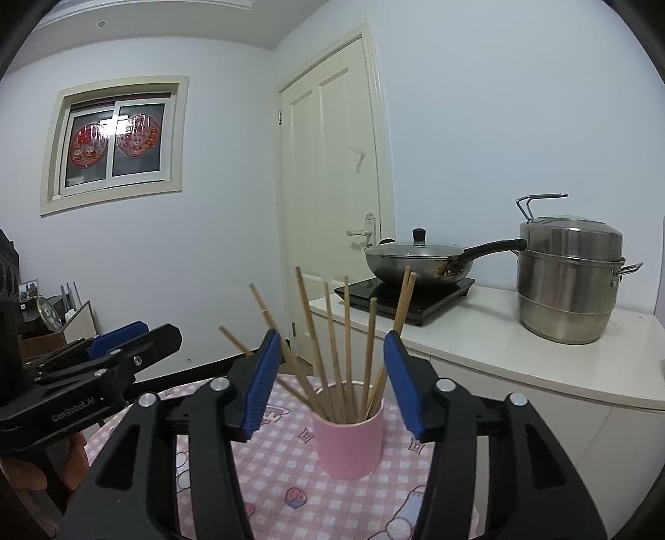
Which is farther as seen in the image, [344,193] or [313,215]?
[313,215]

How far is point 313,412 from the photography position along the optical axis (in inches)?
9.34

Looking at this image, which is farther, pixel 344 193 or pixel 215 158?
pixel 215 158

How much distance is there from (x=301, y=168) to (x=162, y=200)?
88.7 centimetres

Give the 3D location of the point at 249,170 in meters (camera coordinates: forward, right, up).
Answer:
(1.595, -0.551, 0.684)

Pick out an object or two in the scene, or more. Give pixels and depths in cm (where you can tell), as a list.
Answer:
- lidded wok (420, 260): 56.3 cm
- counter (291, 478): 24.0 cm
- steel steamer pot (570, 283)
- pink cup (348, 445): 22.0 cm

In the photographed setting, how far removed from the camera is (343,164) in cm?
120.2

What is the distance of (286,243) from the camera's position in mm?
1723

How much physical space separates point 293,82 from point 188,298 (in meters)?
1.595

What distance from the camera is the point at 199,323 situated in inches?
59.10

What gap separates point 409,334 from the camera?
49.8 cm

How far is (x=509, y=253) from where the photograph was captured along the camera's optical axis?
27.39 inches

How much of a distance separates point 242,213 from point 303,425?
1.508 m

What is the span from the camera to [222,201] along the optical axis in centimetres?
151.6

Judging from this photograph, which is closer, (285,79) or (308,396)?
(308,396)

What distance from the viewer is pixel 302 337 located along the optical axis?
5.828 feet

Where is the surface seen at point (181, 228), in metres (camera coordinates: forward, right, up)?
(1.374, -0.920, 0.259)

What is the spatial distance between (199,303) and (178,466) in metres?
1.415
